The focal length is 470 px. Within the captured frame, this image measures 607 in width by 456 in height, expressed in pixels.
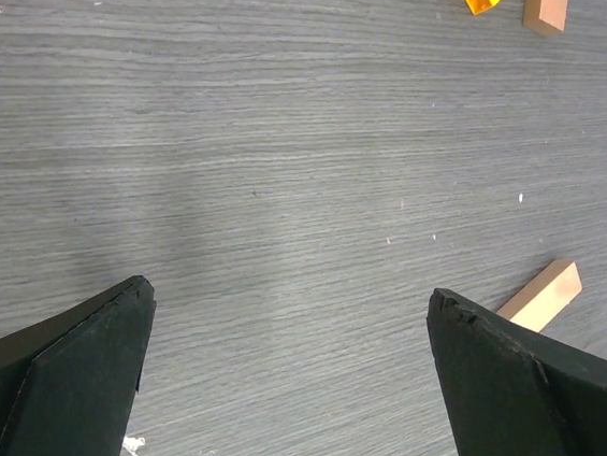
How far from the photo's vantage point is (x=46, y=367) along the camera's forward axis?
0.277 ft

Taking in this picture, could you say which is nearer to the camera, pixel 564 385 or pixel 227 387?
pixel 564 385

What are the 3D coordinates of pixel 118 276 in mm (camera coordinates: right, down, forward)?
(-81, 21, 201)

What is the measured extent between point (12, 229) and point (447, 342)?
16.8 cm

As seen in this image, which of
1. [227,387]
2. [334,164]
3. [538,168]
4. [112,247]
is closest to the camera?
[112,247]

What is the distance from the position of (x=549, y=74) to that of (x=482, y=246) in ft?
0.433

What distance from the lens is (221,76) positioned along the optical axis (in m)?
0.218

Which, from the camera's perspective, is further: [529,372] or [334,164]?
[334,164]

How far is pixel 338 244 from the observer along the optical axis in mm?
252

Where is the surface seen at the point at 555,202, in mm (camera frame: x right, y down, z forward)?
(181, -18, 334)

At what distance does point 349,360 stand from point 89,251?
0.484 feet

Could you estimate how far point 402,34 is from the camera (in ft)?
0.867

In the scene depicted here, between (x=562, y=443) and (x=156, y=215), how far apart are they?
17.6 centimetres

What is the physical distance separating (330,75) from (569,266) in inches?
8.53

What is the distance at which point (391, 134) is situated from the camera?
26.4cm

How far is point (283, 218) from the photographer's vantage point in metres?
0.236

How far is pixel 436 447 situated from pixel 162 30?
285 millimetres

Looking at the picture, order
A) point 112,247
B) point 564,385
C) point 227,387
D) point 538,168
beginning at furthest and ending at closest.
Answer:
point 538,168 > point 227,387 > point 112,247 > point 564,385

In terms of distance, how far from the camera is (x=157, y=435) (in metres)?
0.212

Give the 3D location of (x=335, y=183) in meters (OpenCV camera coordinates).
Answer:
(0.017, -0.024, 0.249)

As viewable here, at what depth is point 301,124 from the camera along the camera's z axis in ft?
0.781

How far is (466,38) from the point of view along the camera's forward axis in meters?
0.287
